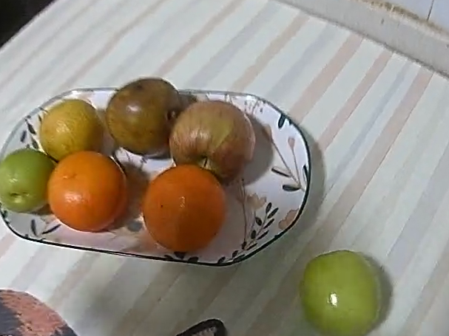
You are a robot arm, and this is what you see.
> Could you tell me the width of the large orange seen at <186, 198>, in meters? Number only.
0.059
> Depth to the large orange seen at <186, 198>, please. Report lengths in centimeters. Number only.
31.5
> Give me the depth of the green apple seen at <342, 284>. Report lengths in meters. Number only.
0.288
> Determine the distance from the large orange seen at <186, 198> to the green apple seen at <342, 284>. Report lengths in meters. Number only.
0.121
